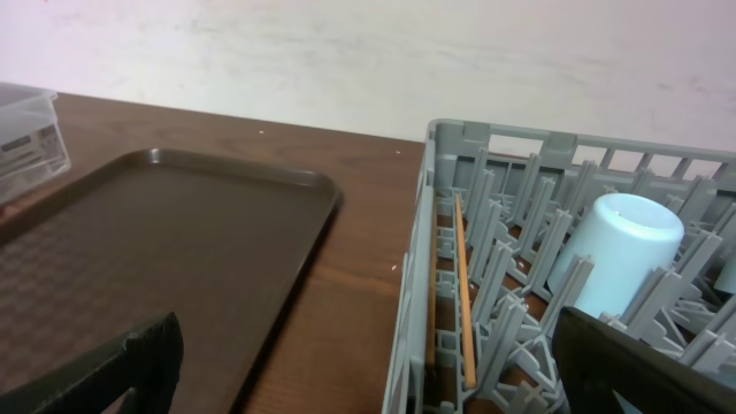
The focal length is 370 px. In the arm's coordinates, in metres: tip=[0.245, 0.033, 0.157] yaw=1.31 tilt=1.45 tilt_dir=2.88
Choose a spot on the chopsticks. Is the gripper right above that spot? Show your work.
Chopsticks: pixel (462, 286)
Spot straight below the gripper: below the picture
Error right in the picture ≈ 0.086 m
Error up in the picture ≈ 0.172 m
Picture right, in the arm's axes = (cos(yaw), sin(yaw)) = (cos(1.31), sin(1.31)) = (0.258, 0.966)
Picture up, in the arm's axes = (-sin(yaw), cos(yaw)) = (-0.966, 0.258)
Move = error right · picture right + error up · picture up = 0.086 · (0.258, 0.966) + 0.172 · (-0.966, 0.258) = (-0.144, 0.127) m
Target = tip + move = (0.245, 0.033) + (-0.144, 0.127) = (0.101, 0.160) m
Distance to move = √((-0.144)² + 0.127²) = 0.192 m
Lined up (within 0.02 m)? 0.192 ≥ 0.02, so no
